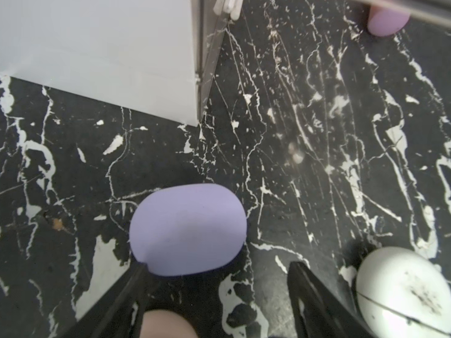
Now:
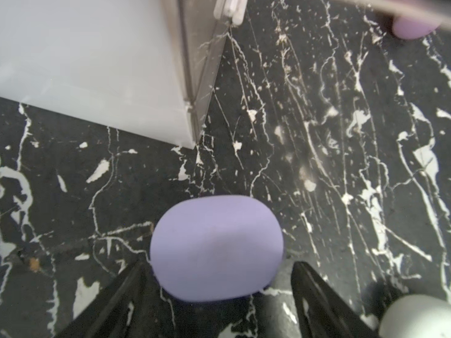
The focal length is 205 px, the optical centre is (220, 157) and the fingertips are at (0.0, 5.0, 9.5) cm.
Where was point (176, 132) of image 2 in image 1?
[182, 110]
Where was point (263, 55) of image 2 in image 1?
[257, 47]
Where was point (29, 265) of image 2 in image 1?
[53, 224]
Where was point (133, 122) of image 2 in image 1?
[144, 102]
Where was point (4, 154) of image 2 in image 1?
[30, 130]
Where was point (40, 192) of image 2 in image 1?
[62, 163]
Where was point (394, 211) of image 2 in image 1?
[370, 180]
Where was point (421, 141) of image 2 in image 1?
[392, 122]
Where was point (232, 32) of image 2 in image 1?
[229, 28]
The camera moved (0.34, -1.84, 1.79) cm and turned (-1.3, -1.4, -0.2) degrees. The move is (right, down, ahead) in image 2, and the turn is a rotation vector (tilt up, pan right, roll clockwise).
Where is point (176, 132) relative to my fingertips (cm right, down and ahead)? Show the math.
In image 1: (182, 110)
Lens distortion: small, but non-square pixels can throw off triangulation
Depth by eye: about 10.2 cm
Right of the camera = (x - centre x) * depth / focal length = (176 - 220) * 10.2 / 205 = -2.2 cm
Down from the camera = (y - centre y) * depth / focal length = (132 - 157) * 10.2 / 205 = -1.2 cm
From the fingertips = (right, down, depth) - fingertips = (-2.2, -1.2, 10.2) - (0.0, 5.0, 9.5) = (-2.2, -6.2, 0.7) cm
Would the fingertips close on that exact spot? no
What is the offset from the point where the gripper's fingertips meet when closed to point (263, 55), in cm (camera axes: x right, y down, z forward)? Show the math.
In image 1: (257, 47)
Lens distortion: small, but non-square pixels can throw off triangulation
Depth by eye: about 13.9 cm
Right of the camera: about 2.9 cm
Down from the camera: about -6.5 cm
From the fingertips = (right, down, depth) - fingertips = (2.9, -6.5, 13.9) - (0.0, 5.0, 9.5) = (2.9, -11.5, 4.4) cm
Would the fingertips close on that exact spot? no
